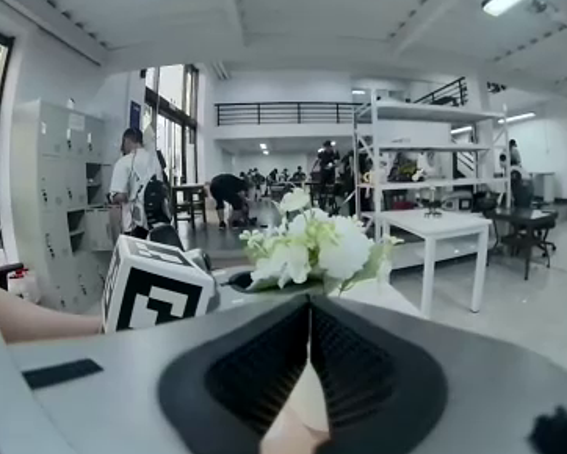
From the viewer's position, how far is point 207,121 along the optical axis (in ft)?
14.13

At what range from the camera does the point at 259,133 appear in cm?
440.1

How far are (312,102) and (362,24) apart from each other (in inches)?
87.86

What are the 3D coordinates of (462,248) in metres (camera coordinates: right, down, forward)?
(2.294, 0.364, 2.608)

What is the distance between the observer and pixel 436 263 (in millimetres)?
2672

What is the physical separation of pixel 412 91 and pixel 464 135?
167.5 cm

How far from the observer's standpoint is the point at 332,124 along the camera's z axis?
429.3cm

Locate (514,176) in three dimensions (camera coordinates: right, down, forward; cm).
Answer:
(312.7, -55.1, 230.4)

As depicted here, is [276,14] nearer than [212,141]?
Yes

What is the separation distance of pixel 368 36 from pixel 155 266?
335.6cm

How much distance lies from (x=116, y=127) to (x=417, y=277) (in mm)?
4361

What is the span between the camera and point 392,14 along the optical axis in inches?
68.66

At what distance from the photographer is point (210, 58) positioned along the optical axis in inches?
92.73

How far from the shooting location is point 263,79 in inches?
161.65

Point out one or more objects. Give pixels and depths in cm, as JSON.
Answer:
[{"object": "flowers", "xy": [307, 245], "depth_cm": 23.8}]

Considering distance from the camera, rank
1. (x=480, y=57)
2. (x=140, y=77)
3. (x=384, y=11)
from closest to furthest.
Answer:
1. (x=384, y=11)
2. (x=480, y=57)
3. (x=140, y=77)

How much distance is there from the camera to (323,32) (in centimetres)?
222.8

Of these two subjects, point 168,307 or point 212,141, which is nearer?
point 168,307
